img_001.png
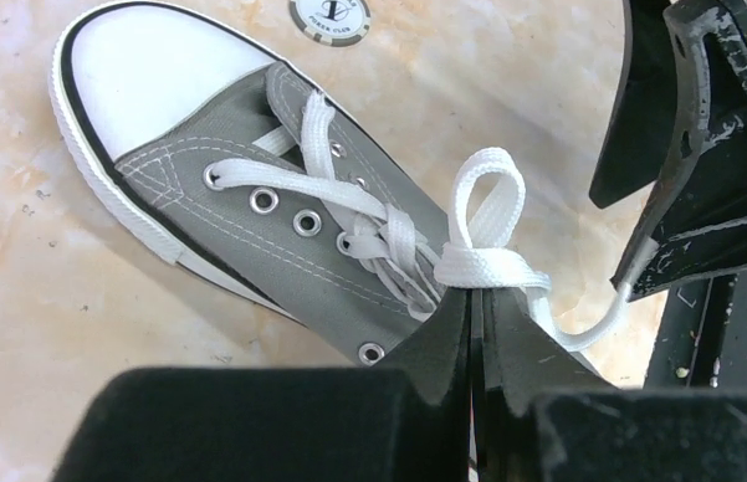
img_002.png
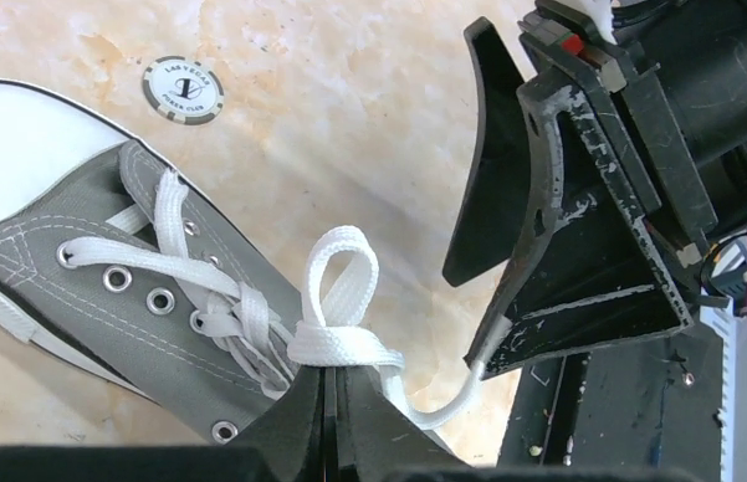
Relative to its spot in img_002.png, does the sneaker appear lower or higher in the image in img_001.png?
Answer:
higher
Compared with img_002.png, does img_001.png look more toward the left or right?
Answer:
left
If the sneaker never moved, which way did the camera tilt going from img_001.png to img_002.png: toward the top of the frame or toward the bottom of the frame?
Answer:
toward the top of the frame
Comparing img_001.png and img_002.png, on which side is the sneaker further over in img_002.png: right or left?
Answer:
left
